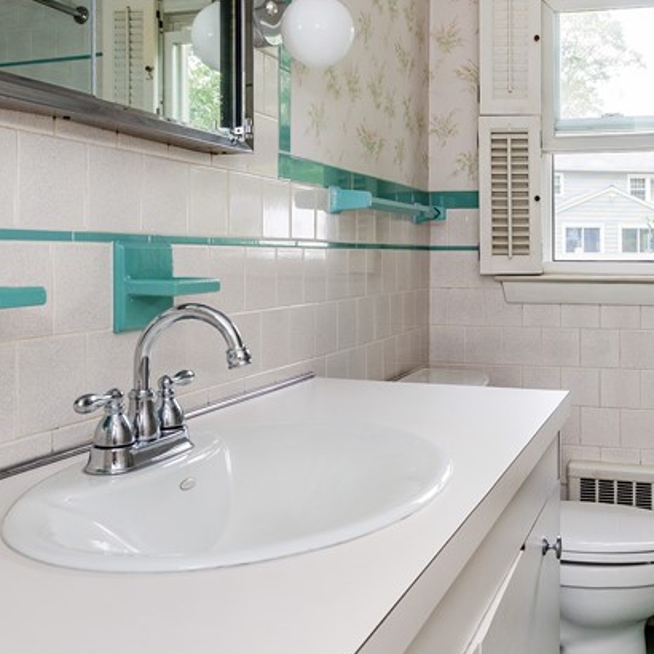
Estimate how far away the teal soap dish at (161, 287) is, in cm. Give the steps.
Endpoints: (112, 287), (221, 287)
True span ≈ 14.6 cm
Apparent span = 221 - 112 = 109 px
Focal length ≈ 770 px
Depth = focal length × true span / apparent span = 770 × 14.6 / 109 = 103.1 cm
